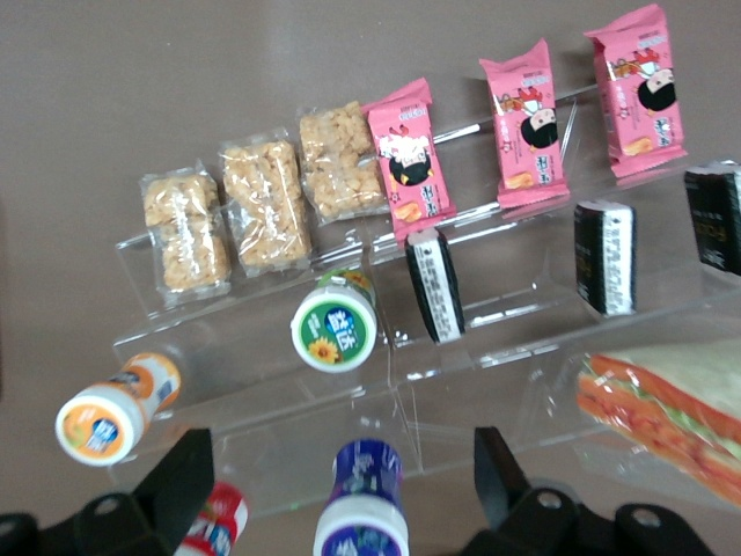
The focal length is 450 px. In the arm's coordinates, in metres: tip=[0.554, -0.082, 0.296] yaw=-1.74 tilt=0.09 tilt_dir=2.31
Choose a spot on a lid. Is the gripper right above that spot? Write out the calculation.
Lid: pixel (332, 324)
Spot straight below the gripper: (373, 319)
Error right in the image ≈ -0.026 m
Error up in the image ≈ -0.002 m
Image right, in the arm's axes = (cos(yaw), sin(yaw)) = (cos(-1.74), sin(-1.74)) = (-0.168, -0.986)
Image up, in the arm's axes = (-sin(yaw), cos(yaw)) = (0.986, -0.168)
Move = error right * image right + error up * image up = -0.026 * (-0.168, -0.986) + (-0.002) * (0.986, -0.168) = (0.002, 0.026) m
Target = tip + move = (0.554, -0.082) + (0.002, 0.026) = (0.556, -0.056) m
Length of the move = sqrt(0.002^2 + 0.026^2) = 0.026 m
Lined up (within 0.02 m)? 0.026 >= 0.02, so no
